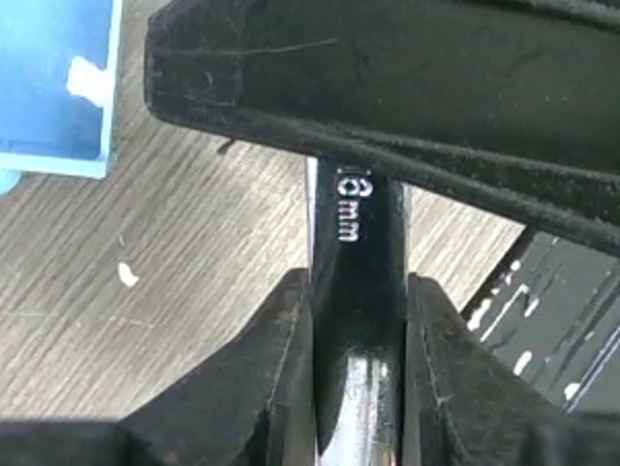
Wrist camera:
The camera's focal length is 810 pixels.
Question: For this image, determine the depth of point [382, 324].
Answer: about 120 mm

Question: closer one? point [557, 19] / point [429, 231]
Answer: point [557, 19]

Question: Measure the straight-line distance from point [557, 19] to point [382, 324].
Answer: about 55 mm

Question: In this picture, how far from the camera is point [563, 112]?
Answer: about 87 mm

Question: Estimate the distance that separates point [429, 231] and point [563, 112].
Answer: about 243 mm

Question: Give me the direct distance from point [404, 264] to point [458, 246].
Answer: about 216 mm

